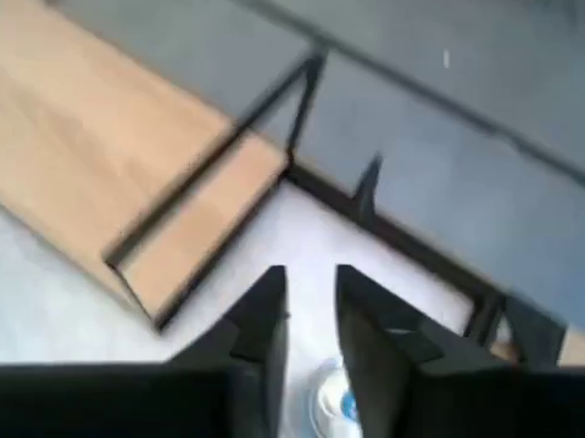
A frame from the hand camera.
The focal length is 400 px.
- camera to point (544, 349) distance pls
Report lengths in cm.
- About 36.8 cm from the camera.
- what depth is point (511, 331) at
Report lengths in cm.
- Looks like 37.7 cm.
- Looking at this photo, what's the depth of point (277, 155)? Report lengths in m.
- Roughly 0.388 m.
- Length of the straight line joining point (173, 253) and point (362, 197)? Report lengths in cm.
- Best guess: 20.1 cm.
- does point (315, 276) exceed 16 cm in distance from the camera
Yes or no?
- yes
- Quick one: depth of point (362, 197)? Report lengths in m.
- Roughly 0.416 m.
